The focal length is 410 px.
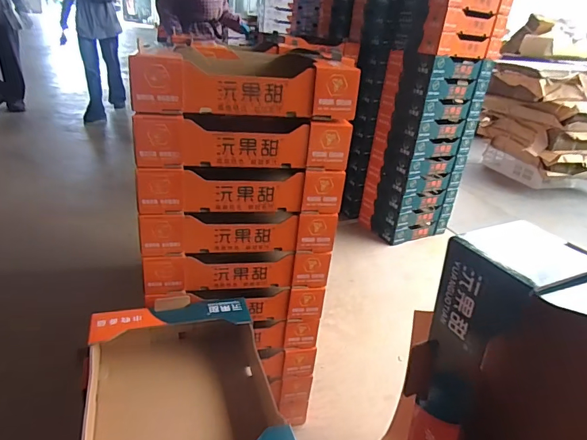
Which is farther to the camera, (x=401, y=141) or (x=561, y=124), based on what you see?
(x=561, y=124)

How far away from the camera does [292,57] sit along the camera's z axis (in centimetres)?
91.3

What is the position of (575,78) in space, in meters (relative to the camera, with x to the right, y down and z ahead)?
(1.622, -0.814, 2.361)

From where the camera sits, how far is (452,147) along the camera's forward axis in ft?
6.548

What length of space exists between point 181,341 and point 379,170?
1460mm

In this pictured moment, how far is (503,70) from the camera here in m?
2.508

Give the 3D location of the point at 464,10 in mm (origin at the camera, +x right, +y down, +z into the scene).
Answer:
(663, -813, 1590)

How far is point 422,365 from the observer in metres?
0.401

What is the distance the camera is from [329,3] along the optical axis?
2141mm

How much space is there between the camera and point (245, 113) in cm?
72.0

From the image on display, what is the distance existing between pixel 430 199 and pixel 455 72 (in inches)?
25.90

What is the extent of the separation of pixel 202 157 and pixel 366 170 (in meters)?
1.506

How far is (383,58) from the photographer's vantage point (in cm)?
187.5

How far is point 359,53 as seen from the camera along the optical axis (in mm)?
1965

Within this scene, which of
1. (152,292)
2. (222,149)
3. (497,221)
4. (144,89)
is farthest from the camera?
(497,221)

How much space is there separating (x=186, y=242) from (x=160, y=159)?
178 millimetres

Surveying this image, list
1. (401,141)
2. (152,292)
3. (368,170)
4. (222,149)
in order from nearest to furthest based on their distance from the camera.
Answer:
(222,149) < (152,292) < (401,141) < (368,170)

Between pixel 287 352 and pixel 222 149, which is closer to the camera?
pixel 222 149

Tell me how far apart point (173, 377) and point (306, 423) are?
0.494 m

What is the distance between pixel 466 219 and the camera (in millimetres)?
2329

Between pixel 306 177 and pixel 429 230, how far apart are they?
157.5 cm

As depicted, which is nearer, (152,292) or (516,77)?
(152,292)

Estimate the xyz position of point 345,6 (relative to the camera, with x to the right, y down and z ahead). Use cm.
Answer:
(25.5, -104.4, 200.3)
